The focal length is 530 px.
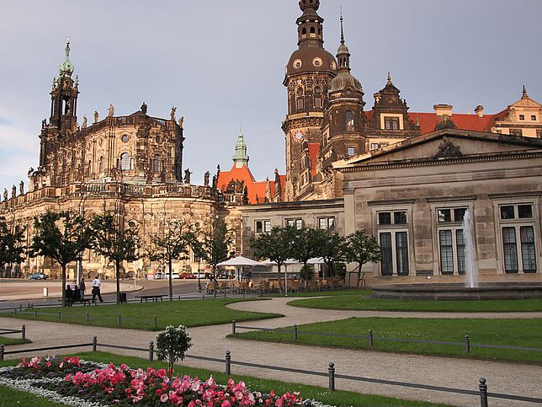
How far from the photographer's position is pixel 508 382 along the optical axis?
38.1 feet

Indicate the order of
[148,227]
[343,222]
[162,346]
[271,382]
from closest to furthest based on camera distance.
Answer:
[162,346]
[271,382]
[343,222]
[148,227]

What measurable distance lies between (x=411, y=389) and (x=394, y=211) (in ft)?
121

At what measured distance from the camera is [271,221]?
61027 millimetres

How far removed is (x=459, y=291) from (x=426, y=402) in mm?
20493

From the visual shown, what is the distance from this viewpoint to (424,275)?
148 ft

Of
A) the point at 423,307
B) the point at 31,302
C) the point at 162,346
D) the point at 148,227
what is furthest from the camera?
the point at 148,227

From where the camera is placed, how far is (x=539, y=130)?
233ft

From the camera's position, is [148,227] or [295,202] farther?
[148,227]

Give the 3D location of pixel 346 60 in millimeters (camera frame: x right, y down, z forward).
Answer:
(10327, -19646, 72332)

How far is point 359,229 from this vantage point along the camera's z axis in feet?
157

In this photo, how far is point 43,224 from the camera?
3551cm

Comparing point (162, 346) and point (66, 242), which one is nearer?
point (162, 346)

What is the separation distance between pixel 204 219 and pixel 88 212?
16.7 metres

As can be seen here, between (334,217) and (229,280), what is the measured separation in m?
16.8

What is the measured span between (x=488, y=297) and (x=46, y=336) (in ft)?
71.9

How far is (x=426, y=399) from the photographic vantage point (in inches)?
406

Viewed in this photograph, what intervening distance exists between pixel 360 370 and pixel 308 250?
1247 inches

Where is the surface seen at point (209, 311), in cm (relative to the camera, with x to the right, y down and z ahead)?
(-336, 583, 2877)

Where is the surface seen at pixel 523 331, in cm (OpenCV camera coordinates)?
(824, 417, 1753)

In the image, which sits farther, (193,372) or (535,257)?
(535,257)

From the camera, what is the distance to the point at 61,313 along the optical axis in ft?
92.2

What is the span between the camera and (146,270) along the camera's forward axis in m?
77.2
